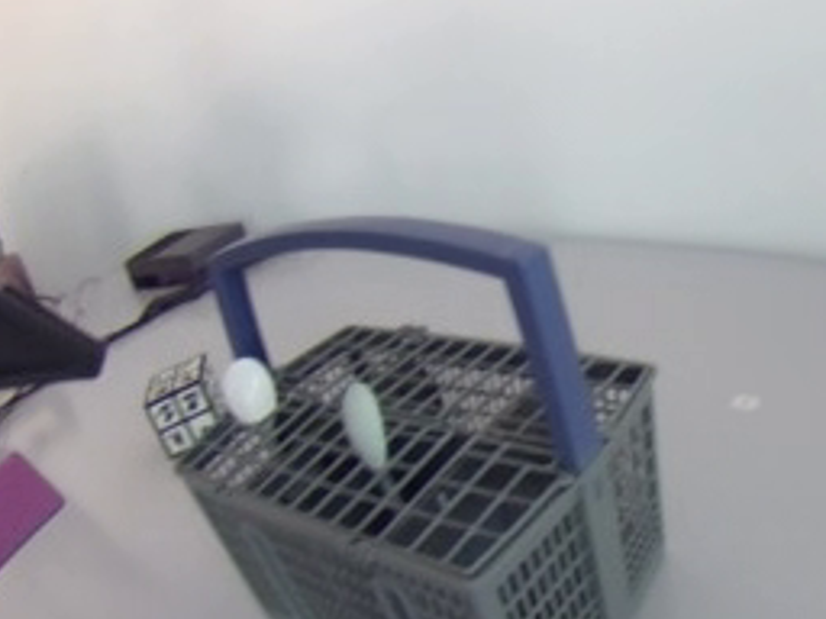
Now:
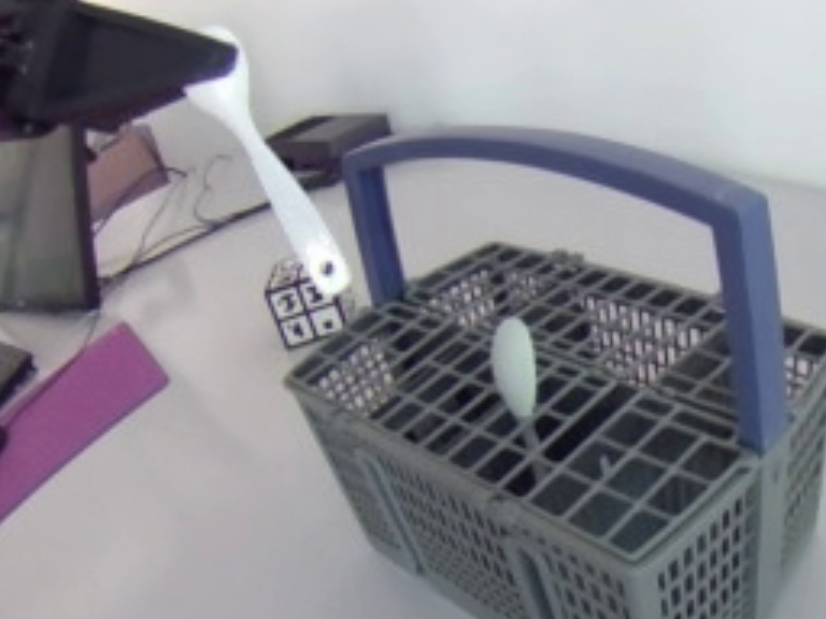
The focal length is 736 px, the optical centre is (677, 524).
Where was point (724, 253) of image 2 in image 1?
[517, 301]
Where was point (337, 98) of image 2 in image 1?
[194, 212]
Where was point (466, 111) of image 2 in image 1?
[316, 212]
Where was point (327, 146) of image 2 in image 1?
[188, 260]
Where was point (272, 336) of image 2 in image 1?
[155, 448]
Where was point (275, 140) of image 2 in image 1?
[139, 259]
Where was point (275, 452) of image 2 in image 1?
[170, 552]
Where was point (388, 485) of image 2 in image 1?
[272, 552]
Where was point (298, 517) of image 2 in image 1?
[197, 607]
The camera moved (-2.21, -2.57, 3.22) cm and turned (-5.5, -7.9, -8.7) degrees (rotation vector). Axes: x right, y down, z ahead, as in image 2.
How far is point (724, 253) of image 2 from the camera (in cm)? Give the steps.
In image 1: (517, 301)
Lens distortion: too large to triangulate
Depth by eye ≈ 20.4 cm
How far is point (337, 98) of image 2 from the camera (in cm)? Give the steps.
In image 1: (194, 212)
Lens distortion: too large to triangulate
Depth by eye ≈ 103.7 cm
